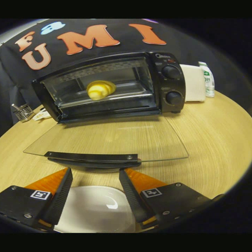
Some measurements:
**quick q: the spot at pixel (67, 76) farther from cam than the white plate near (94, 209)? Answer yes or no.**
Yes.

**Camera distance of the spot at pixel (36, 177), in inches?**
6.4 in.

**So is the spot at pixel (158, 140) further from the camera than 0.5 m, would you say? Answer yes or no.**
No.

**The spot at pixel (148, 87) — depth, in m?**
0.268 m.

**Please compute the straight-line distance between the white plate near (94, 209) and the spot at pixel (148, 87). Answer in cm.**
29.7 cm.

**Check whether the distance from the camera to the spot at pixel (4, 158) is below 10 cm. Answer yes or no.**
No.

